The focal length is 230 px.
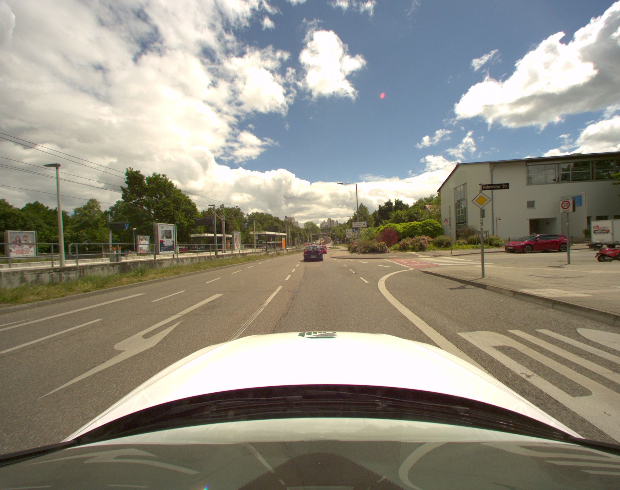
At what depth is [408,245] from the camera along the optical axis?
25.8 metres

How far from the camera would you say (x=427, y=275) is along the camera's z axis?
10.2 meters

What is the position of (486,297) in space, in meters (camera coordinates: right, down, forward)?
(4.40, 1.35, 5.92)

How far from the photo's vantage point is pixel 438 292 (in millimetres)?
6836

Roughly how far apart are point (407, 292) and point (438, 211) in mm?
60337

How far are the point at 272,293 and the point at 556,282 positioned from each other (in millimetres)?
8266

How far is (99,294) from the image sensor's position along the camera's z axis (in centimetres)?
746

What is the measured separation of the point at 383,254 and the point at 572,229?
81.6 feet

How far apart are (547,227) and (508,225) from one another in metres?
6.14

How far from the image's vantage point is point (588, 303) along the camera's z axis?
4382mm

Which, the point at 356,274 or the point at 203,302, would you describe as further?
the point at 356,274

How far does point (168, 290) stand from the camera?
8.11m

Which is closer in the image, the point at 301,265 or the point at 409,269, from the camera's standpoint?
the point at 409,269

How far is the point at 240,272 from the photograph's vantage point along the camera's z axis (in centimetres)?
1308

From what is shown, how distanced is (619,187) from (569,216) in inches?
303

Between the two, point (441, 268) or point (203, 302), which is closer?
point (203, 302)

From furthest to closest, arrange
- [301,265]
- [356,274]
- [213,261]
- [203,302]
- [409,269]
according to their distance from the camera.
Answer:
[213,261]
[301,265]
[409,269]
[356,274]
[203,302]

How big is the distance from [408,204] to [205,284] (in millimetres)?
65730

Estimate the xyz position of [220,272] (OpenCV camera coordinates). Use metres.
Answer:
(-5.38, 1.64, 13.34)

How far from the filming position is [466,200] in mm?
37432

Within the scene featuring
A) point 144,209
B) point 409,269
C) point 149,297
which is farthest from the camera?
point 144,209

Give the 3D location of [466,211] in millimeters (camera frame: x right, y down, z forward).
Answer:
(24565, -5066, 37476)

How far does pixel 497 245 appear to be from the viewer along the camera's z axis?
25.0 meters
